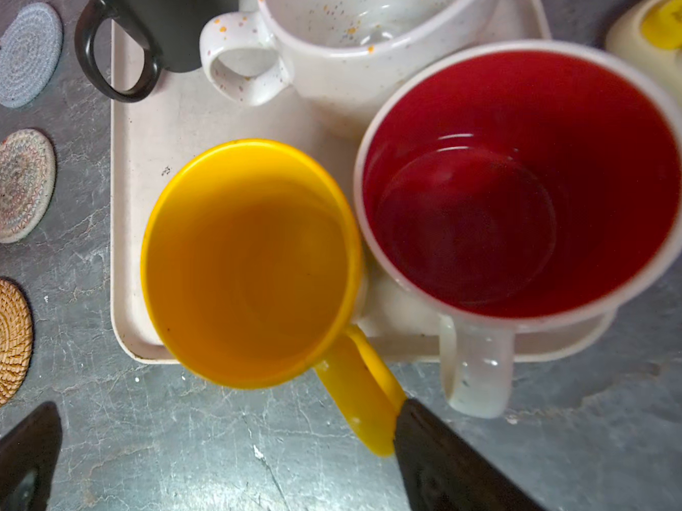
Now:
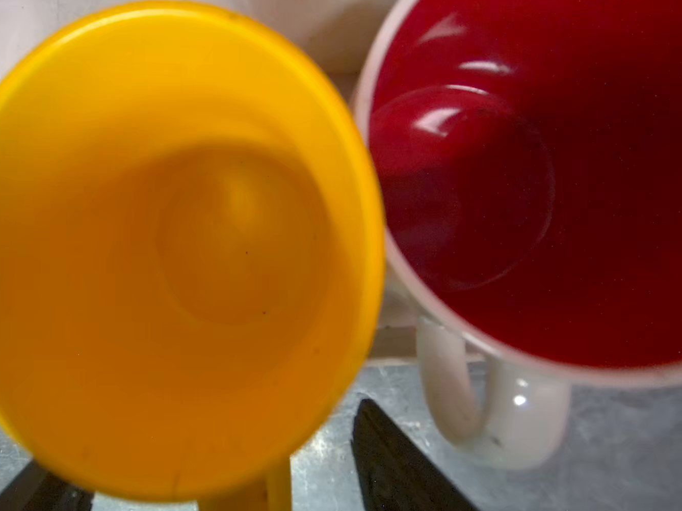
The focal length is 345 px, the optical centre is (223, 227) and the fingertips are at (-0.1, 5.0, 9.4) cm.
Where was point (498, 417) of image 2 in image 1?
[464, 362]
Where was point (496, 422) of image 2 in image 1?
[462, 366]
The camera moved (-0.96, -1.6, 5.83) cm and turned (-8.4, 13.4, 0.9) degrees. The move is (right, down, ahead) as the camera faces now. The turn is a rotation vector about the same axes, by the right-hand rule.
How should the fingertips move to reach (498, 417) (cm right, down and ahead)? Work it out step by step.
In image 1: (464, 362)
Lens distortion: small
Without the rotation = (464, 362) rotated by (8.4, -13.4, -0.9) degrees = (354, 292)
Disparity in x = 354 - 498 = -144 px
Pixels from centre = 354 - 223 = 131 px
Depth = (focal length × move right - pixels from centre × move ahead) / disparity = (345 × (-0.96) - 131 × 5.83) / (-144) = (-331.2 - 763.73) / (-144) = -1094.93 / (-144) = 7.6 cm
Right of the camera ≈ 6.1 cm
Down from the camera ≈ 4.0 cm
From the fingertips = (right, down, depth) - fingertips = (6.1, 4.0, 7.6) - (-0.1, 5.0, 9.4) = (6.2, -1.0, -1.8) cm
Would the fingertips close on that exact spot? no
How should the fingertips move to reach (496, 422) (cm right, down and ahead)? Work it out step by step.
In image 1: (462, 366)
Lens distortion: small
Without the rotation = (462, 366) rotated by (8.4, -13.4, -0.9) degrees = (352, 295)
Disparity in x = 352 - 496 = -144 px
Pixels from centre = 352 - 223 = 129 px
Depth = (focal length × move right - pixels from centre × move ahead) / disparity = (345 × (-0.96) - 129 × 5.83) / (-144) = (-331.2 - 752.07) / (-144) = -1083.27 / (-144) = 7.5 cm
Right of the camera ≈ 6.0 cm
Down from the camera ≈ 4.0 cm
From the fingertips = (right, down, depth) - fingertips = (6.0, 4.0, 7.5) - (-0.1, 5.0, 9.4) = (6.1, -1.0, -1.9) cm
Would the fingertips close on that exact spot? no
